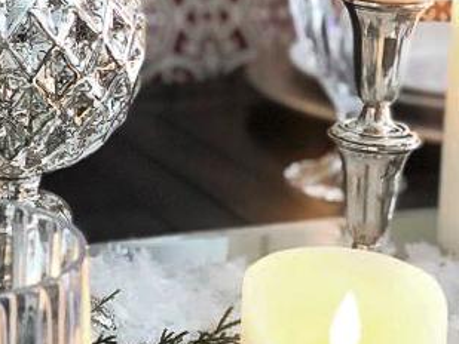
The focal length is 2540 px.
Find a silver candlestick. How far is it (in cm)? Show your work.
Location: (375, 120)
Endpoints: (366, 245), (383, 2)
Span in pixels = √((383 − 366)² + (245 − 2)²) = 244 px
Real span ≈ 12.1 cm
Depth = focal length × real span ÷ span in pixels = 2540 × 12.1 ÷ 244 = 126.0 cm
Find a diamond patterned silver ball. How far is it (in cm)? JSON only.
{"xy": [18, 46], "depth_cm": 111.3}
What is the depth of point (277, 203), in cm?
144.7
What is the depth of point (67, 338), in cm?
87.8
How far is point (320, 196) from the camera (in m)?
1.46
